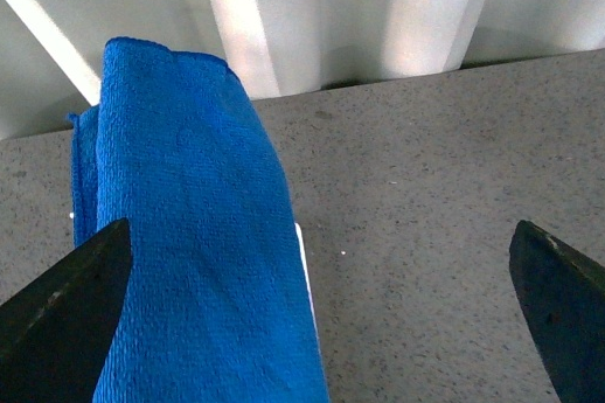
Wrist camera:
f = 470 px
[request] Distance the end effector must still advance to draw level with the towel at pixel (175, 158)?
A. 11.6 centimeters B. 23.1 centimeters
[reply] A
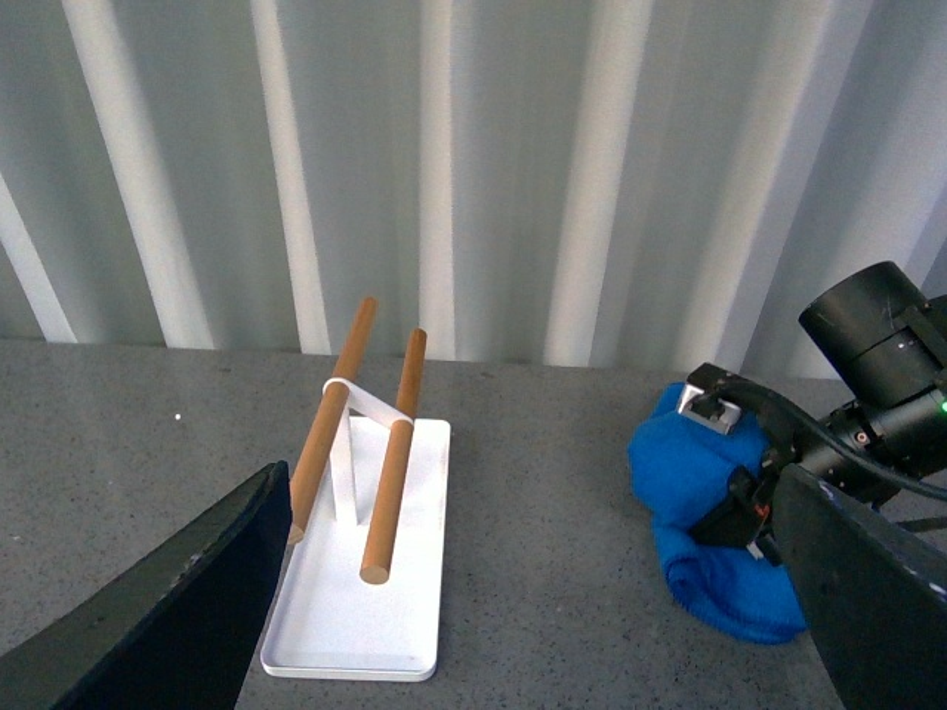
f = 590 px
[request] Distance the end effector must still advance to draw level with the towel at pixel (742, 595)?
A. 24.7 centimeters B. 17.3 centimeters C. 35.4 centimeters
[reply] B
